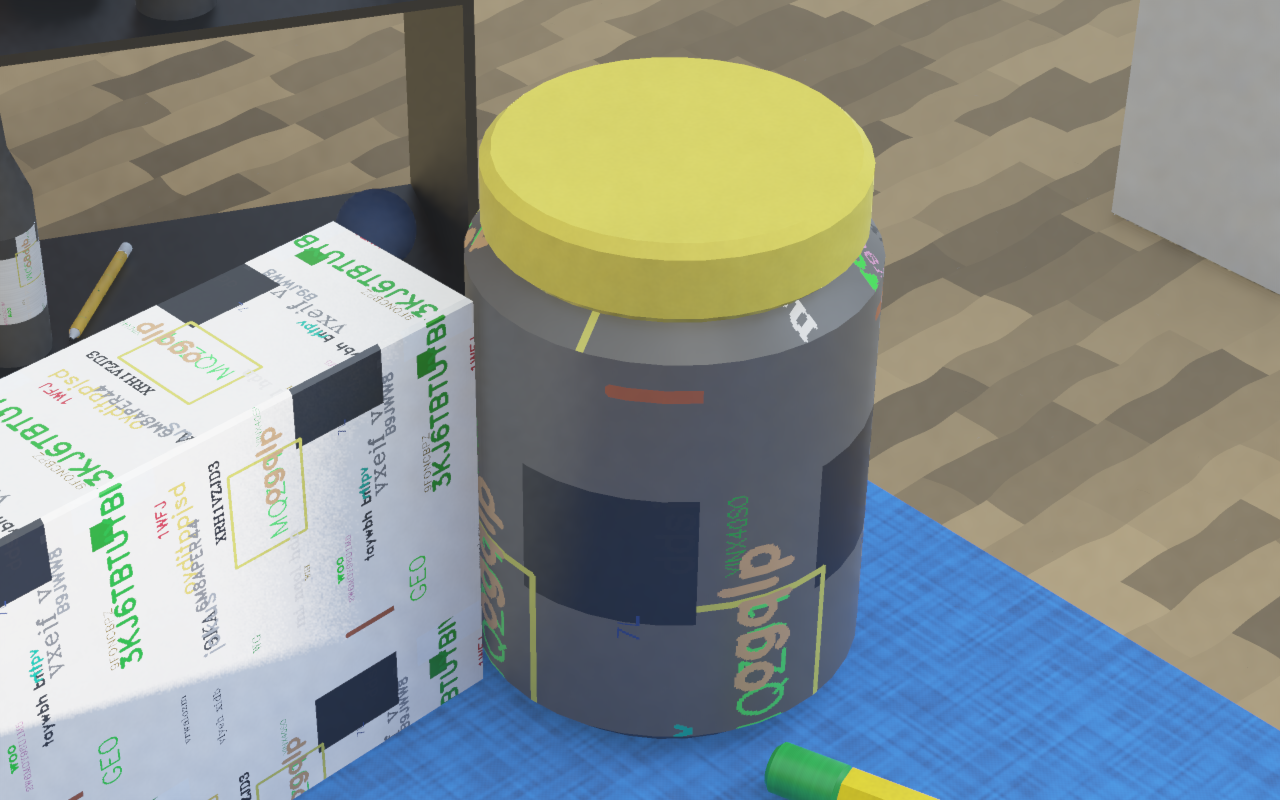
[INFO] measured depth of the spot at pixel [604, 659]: 46.3cm
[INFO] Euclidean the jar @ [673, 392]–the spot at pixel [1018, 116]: 205.2cm
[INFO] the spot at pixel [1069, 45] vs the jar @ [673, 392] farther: the spot at pixel [1069, 45]
